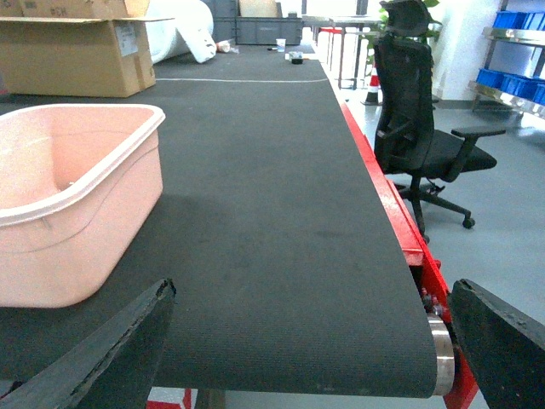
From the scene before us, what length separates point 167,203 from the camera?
22.60 inches

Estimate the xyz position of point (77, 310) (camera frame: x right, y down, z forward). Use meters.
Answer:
(-0.222, 0.109, 0.373)

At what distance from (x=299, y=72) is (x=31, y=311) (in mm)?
1576

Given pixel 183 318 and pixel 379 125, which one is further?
pixel 379 125

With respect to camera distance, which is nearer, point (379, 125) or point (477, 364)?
point (477, 364)

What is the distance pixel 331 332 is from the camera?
360mm

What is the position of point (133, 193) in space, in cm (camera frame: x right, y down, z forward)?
(-19.4, -2.4, 45.2)

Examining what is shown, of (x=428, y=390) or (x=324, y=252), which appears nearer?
(x=428, y=390)

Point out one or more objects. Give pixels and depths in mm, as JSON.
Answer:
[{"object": "black office chair", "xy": [417, 127], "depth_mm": 1597}, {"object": "box", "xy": [67, 196], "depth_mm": 293}]

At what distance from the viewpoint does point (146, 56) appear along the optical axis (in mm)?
1308

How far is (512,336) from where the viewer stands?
2.94 inches

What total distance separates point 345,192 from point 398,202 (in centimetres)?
9.3

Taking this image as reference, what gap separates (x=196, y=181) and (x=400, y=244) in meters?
0.387

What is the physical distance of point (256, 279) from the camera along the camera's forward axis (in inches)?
16.40

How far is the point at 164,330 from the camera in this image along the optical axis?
97 millimetres

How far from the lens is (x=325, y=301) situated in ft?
1.278

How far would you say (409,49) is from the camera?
139.2 centimetres

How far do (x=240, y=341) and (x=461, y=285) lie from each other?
0.975 ft
